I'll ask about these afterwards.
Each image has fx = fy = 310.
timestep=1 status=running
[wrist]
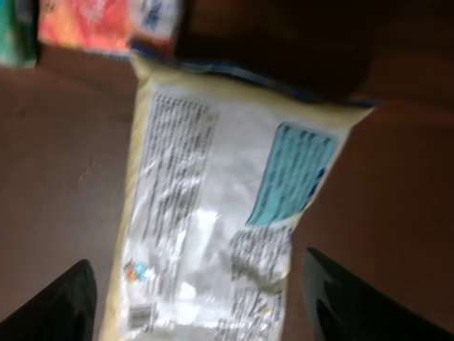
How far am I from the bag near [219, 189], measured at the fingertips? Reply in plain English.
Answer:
My estimate: 76 mm.
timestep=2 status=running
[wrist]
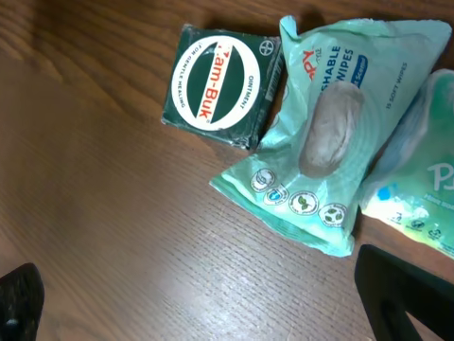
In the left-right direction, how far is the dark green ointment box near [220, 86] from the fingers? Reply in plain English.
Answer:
18 mm to the right, approximately.
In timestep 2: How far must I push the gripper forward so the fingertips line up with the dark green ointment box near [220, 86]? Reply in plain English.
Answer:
The dark green ointment box near [220, 86] is 114 mm ahead.
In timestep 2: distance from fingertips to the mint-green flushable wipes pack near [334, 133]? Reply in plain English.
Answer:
99 mm from the fingertips.
